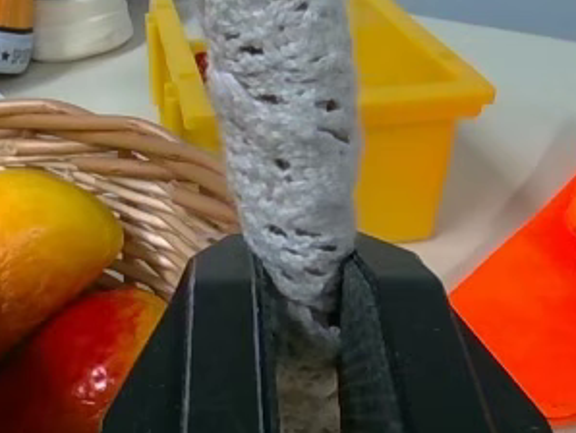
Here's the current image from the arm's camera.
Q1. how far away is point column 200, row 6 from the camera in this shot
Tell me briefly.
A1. It's about 8 cm away.

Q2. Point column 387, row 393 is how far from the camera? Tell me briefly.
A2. 7 cm or so.

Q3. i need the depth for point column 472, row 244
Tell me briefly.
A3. Roughly 35 cm from the viewpoint.

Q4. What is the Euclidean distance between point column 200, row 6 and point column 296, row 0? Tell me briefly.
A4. It comes to 1 cm.

